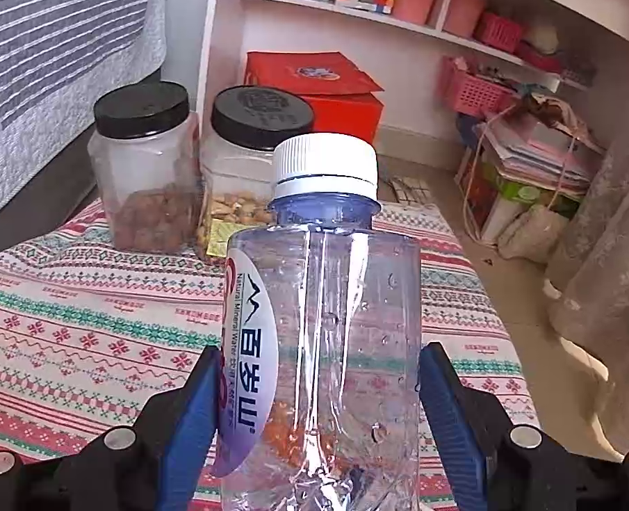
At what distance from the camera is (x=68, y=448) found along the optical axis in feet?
0.841

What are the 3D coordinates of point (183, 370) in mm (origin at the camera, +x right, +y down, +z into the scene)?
(-110, 96, 337)

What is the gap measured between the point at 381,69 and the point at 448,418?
121.4 centimetres

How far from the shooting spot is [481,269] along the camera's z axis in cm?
96.5

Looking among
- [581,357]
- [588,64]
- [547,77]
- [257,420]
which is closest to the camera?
[257,420]

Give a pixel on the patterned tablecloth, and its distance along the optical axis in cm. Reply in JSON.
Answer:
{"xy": [54, 346], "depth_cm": 31.8}

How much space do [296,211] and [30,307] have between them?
35.5 cm

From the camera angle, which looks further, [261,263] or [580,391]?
[580,391]

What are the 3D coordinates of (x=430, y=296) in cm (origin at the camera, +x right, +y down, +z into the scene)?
(12.8, 4.5, 45.9)

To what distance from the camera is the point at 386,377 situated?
105mm

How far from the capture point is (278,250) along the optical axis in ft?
0.350

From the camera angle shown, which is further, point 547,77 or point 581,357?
point 547,77

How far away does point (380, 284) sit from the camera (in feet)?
0.356

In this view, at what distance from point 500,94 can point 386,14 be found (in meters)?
0.363

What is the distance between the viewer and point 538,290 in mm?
941

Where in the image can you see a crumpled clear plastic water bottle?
(325,416)

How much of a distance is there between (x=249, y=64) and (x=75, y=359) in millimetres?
848

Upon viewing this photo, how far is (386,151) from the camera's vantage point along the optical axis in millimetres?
1298

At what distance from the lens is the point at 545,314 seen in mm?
880
